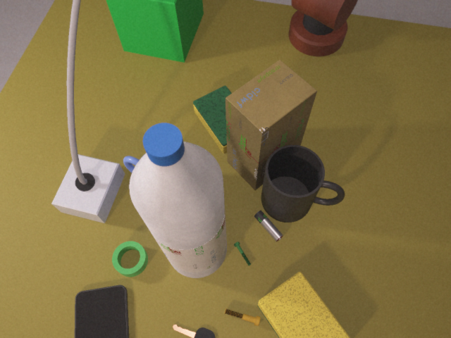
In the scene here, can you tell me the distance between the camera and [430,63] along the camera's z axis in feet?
2.362

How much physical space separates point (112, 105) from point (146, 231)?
0.243 meters

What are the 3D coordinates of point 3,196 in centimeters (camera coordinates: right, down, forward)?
(-35.1, 4.4, 61.8)

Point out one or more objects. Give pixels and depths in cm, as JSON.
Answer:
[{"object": "bottle", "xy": [181, 201], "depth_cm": 33.2}, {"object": "bolt", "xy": [244, 317], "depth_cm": 52.3}]

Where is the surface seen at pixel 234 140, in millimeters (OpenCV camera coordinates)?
(12, -40, 550)

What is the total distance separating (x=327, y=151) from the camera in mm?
643

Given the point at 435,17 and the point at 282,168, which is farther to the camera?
the point at 435,17

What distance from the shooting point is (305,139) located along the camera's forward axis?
65.4 centimetres

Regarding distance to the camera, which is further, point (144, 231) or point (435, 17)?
point (435, 17)

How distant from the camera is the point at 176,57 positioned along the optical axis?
722 mm

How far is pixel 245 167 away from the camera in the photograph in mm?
583

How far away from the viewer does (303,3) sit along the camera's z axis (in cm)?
66.1

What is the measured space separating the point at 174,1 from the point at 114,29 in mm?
213

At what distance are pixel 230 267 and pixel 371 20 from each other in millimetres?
556

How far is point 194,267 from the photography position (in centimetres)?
49.4

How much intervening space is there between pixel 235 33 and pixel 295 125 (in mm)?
324

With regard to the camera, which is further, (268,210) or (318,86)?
(318,86)

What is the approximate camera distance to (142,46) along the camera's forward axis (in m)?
0.720
